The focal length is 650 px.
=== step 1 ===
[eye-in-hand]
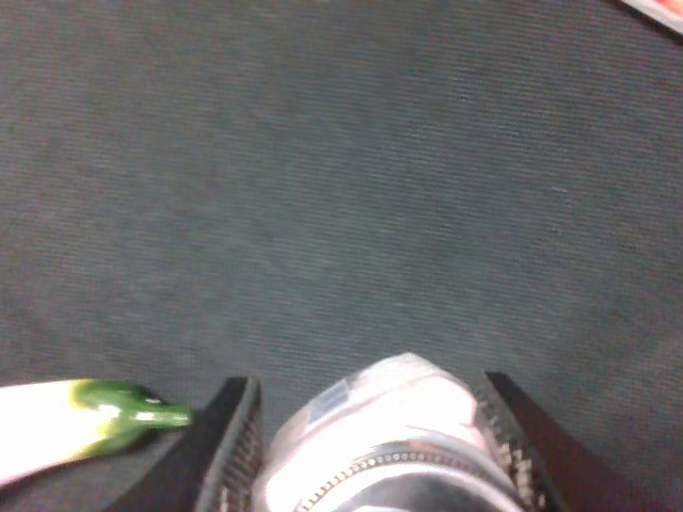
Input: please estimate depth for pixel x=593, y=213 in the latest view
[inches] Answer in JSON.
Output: {"value_in": 10.0}
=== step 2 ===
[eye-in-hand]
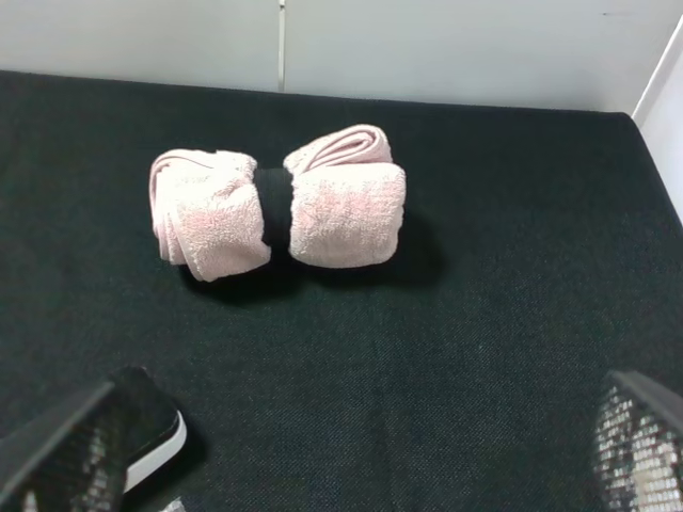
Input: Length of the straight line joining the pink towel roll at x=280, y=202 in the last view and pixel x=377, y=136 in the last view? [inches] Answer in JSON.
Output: {"value_in": 3.4}
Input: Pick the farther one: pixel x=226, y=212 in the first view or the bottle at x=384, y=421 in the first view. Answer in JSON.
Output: {"value": "pixel x=226, y=212 in the first view"}
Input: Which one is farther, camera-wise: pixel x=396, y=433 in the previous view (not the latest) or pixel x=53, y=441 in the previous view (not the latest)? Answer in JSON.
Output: {"value": "pixel x=53, y=441 in the previous view (not the latest)"}
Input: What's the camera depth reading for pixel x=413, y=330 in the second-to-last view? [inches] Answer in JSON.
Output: {"value_in": 10.2}
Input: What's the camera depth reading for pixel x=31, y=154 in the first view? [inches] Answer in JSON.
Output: {"value_in": 10.0}
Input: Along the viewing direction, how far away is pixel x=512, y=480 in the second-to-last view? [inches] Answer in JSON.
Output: {"value_in": 4.1}
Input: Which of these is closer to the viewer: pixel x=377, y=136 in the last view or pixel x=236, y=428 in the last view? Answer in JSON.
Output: {"value": "pixel x=236, y=428 in the last view"}
